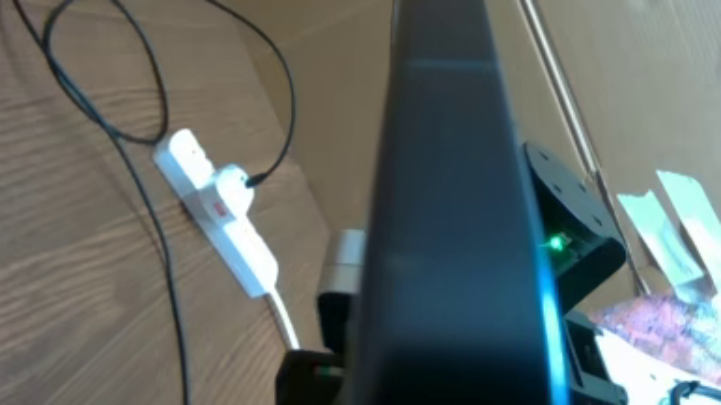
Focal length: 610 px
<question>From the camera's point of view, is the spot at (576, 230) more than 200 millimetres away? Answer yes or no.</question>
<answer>yes</answer>
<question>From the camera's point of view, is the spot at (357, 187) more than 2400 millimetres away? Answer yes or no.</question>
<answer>no</answer>
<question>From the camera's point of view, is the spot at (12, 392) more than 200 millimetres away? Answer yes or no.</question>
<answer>yes</answer>
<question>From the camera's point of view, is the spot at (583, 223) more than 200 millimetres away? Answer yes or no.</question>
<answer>yes</answer>
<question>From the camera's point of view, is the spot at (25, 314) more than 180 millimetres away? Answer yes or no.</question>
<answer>yes</answer>
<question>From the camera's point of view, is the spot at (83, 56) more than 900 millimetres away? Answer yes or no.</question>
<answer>no</answer>
